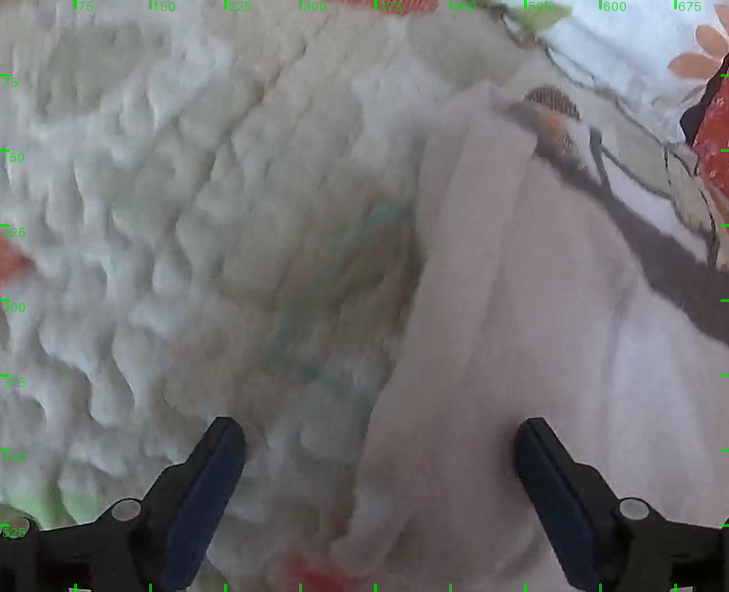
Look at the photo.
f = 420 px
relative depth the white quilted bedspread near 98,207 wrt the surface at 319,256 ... -0.03m.
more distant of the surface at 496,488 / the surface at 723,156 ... The surface at 723,156.
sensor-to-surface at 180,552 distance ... 0.07m.
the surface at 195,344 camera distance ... 0.12m.
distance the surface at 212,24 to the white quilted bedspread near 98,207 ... 0.11m.
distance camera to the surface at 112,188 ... 0.12m.
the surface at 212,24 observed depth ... 0.17m.
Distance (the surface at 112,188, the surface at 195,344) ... 0.06m.
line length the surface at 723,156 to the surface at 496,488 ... 0.58m.
